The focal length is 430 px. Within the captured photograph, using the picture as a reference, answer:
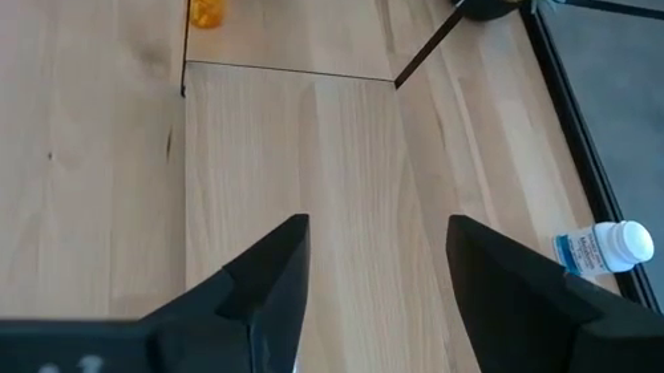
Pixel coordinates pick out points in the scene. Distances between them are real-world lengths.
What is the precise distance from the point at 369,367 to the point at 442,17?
1.441 feet

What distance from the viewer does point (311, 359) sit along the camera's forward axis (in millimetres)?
311

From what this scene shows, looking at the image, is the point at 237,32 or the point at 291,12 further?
the point at 291,12

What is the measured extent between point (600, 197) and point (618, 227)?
109 mm

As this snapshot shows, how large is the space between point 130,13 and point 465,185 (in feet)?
1.25

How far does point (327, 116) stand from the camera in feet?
1.27

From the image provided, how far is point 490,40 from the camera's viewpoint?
57.3 cm

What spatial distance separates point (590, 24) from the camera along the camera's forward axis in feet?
7.34

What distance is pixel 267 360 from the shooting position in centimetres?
7.4

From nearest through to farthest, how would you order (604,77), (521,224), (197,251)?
(197,251) < (521,224) < (604,77)

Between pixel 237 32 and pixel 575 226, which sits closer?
pixel 237 32

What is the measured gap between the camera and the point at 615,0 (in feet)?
7.86

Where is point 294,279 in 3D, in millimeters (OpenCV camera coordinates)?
(-8, 19, 89)

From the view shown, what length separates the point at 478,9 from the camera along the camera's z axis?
548 mm

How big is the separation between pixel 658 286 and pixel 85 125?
2.10 m

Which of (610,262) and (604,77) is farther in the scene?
(604,77)

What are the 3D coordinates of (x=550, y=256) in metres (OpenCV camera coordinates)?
(0.242, 0.078, 0.479)

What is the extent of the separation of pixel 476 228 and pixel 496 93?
492 mm

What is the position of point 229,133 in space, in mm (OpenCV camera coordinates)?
(-83, -43, 348)

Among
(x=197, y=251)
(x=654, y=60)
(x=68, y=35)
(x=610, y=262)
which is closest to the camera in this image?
(x=197, y=251)

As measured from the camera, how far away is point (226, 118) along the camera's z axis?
1.155 feet

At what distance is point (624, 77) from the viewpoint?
2170mm

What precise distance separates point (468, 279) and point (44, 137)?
1.190 ft
